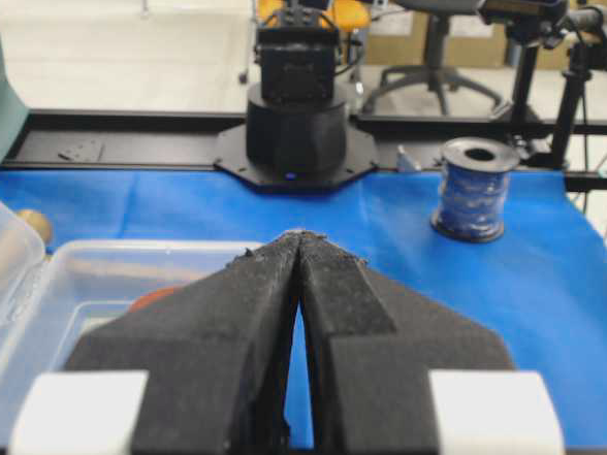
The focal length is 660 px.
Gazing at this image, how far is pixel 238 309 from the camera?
0.105 m

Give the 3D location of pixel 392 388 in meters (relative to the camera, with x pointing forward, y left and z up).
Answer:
(0.086, -0.012, -0.021)

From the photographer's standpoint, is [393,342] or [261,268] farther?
[261,268]

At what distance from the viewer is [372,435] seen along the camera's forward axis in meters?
0.078

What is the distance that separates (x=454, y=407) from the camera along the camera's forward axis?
3.06 inches

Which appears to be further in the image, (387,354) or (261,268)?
(261,268)

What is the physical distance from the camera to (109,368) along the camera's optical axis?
0.088 metres

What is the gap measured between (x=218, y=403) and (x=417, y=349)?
2.8 centimetres

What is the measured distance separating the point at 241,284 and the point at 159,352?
2.9 centimetres

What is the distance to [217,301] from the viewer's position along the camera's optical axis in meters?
0.109

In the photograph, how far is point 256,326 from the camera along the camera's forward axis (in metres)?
0.101

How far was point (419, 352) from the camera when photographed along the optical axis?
9.0 cm

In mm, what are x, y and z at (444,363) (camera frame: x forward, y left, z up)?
(89, -19, -18)

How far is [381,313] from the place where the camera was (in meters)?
0.103

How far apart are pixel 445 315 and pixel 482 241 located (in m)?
0.602

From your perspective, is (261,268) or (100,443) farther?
(261,268)

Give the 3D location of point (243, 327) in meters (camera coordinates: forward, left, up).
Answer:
(0.097, 0.009, -0.015)

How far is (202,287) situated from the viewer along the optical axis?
0.115 meters

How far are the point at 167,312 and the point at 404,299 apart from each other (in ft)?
0.127
